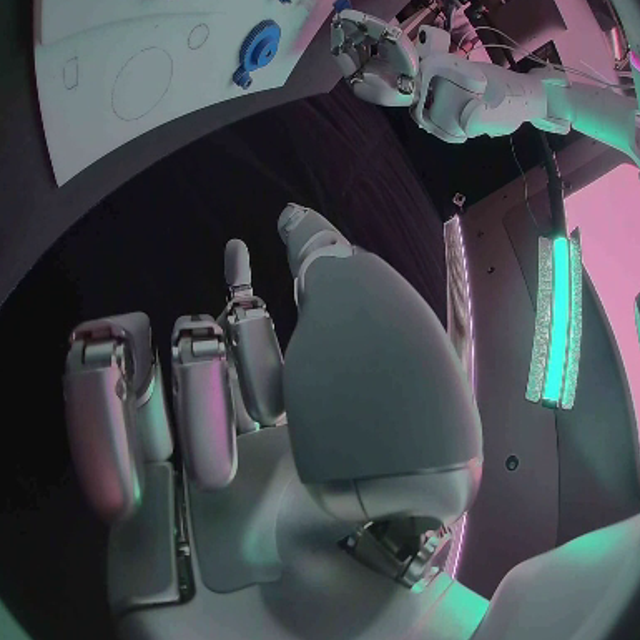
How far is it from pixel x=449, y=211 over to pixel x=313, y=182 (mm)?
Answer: 2481 mm
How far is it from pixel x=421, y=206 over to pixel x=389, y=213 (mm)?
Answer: 925 mm
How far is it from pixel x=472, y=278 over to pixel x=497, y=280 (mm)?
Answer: 256 mm
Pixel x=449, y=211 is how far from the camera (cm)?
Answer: 249.4 cm
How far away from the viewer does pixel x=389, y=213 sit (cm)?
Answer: 132.7 cm
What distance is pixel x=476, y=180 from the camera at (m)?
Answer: 2.133 m
